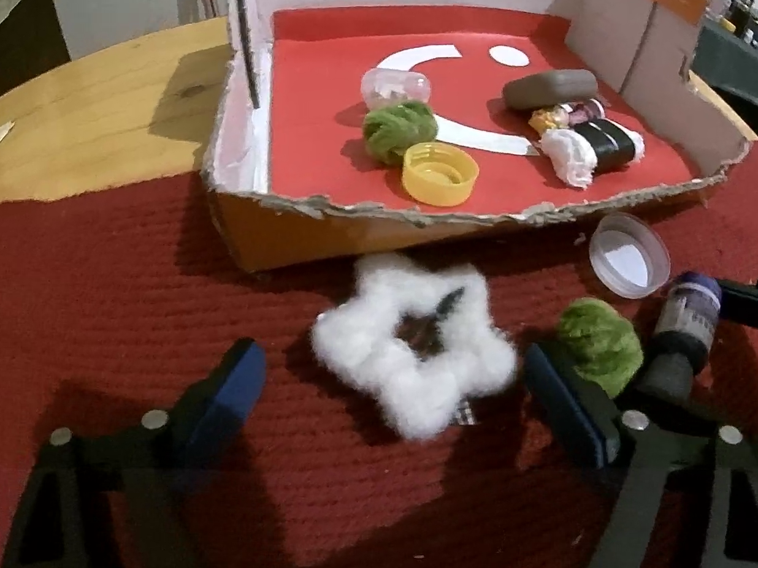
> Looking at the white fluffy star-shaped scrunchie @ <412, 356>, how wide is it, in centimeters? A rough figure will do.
about 6 cm
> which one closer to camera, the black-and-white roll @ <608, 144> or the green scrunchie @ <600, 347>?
the green scrunchie
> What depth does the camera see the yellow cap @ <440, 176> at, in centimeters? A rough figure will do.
about 16 cm
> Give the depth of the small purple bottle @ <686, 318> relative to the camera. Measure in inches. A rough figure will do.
about 4 in
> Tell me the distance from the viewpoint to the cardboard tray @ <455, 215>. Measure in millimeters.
about 102 mm
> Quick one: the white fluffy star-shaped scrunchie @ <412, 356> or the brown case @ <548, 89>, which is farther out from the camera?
the brown case
